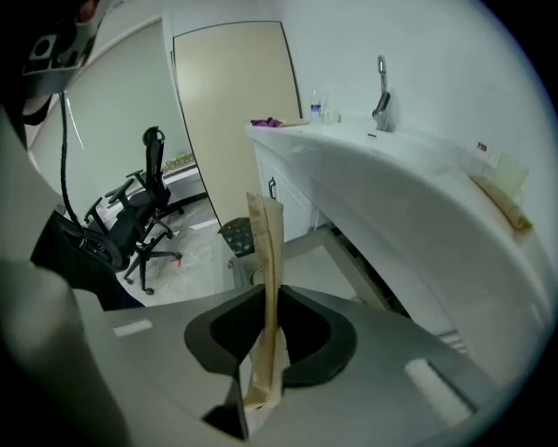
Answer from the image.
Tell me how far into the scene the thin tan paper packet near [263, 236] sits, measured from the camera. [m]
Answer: 0.105
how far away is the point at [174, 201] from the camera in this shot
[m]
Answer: 1.591
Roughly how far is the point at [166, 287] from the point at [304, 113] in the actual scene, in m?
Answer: 1.818
